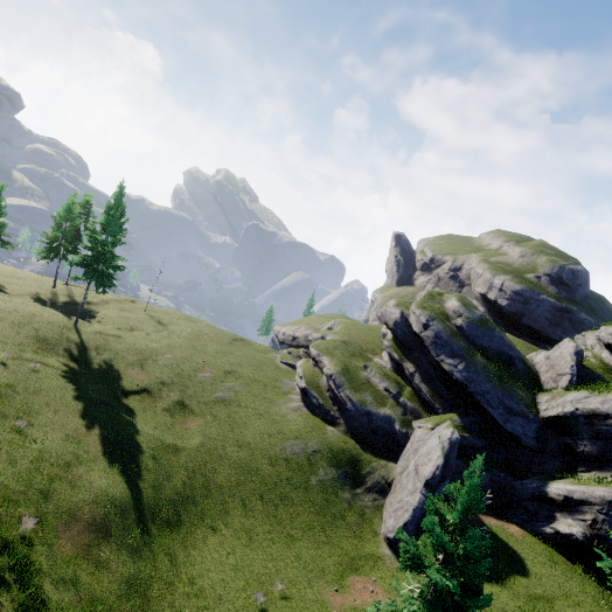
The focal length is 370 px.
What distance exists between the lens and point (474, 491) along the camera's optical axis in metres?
13.7

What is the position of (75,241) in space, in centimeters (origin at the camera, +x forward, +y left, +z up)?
(4855, 3092, 869)

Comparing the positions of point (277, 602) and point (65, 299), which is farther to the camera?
point (65, 299)

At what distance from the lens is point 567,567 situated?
24.8 m

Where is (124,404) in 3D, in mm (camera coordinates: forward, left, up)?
(30103, 14759, -7979)

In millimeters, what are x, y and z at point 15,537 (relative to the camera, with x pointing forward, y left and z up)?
(15665, 12221, -9734)

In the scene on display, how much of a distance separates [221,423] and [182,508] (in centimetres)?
934

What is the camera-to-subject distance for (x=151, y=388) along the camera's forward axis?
33.8 metres

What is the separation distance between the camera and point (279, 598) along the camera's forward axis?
806 inches

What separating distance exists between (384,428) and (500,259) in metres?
40.0

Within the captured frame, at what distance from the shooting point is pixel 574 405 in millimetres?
27766

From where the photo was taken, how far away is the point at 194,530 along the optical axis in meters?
23.3

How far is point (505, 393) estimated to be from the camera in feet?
103

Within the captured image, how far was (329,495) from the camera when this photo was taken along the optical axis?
29.3m

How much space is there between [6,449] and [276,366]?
102ft

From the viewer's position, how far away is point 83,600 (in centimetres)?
1532

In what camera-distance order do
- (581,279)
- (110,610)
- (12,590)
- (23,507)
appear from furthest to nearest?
(581,279) → (23,507) → (110,610) → (12,590)

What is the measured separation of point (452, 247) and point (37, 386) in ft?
224

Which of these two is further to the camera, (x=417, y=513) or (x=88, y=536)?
(x=417, y=513)

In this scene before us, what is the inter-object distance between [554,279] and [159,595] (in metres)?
59.2

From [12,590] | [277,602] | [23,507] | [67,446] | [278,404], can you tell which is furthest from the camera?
[278,404]

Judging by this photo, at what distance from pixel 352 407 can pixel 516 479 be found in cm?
1400
